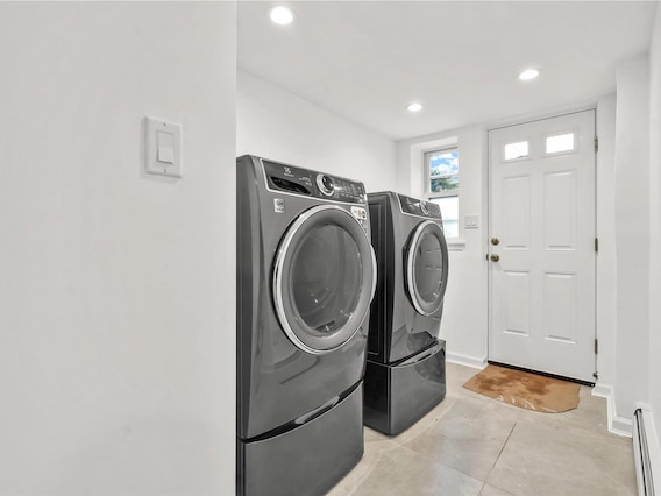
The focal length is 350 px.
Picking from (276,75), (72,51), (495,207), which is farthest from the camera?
(495,207)

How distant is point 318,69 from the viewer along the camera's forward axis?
7.22 ft

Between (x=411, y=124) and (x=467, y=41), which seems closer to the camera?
(x=467, y=41)

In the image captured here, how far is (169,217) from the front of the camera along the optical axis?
0.78 m

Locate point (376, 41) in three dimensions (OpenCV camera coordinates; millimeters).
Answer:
(251, -1113, 1894)

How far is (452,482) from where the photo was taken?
59.6 inches

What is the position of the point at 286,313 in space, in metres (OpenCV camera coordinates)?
(-0.15, 0.23, 1.22)

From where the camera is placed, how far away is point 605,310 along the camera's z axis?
249 centimetres

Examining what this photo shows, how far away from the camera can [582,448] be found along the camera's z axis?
5.72 ft

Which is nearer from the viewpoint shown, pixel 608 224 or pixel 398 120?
pixel 608 224

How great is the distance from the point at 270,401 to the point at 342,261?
596mm

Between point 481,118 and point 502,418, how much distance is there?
229 centimetres

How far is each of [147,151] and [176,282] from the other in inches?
10.9

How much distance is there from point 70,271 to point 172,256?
0.59ft

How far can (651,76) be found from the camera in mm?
1790

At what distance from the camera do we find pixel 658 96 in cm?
152

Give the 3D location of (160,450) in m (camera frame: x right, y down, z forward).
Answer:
(-0.37, 0.44, 0.78)

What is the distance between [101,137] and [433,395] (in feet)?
7.18

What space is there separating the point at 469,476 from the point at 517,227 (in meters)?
2.04

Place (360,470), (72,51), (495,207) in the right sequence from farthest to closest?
(495,207) > (360,470) > (72,51)

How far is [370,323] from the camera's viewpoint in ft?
6.43

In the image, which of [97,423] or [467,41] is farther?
[467,41]

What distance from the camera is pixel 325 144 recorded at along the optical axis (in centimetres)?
282
